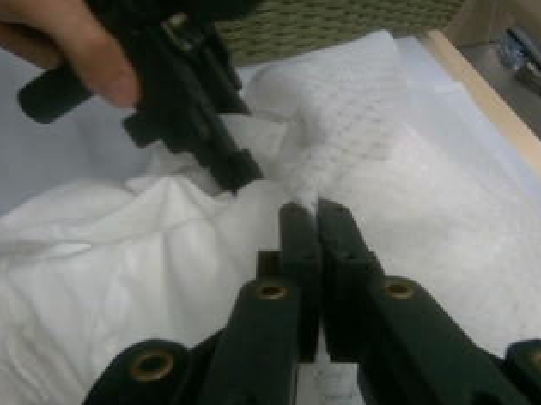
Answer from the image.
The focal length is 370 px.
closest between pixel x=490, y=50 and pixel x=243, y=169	Pixel x=243, y=169.
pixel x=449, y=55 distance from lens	18.3 inches.
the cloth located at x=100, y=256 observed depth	7.1 inches.
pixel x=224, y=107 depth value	9.2 inches.
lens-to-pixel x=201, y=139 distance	7.3 inches.
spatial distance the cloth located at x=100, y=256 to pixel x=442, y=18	18.3 inches.
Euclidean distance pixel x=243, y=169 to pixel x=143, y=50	2.8 inches.
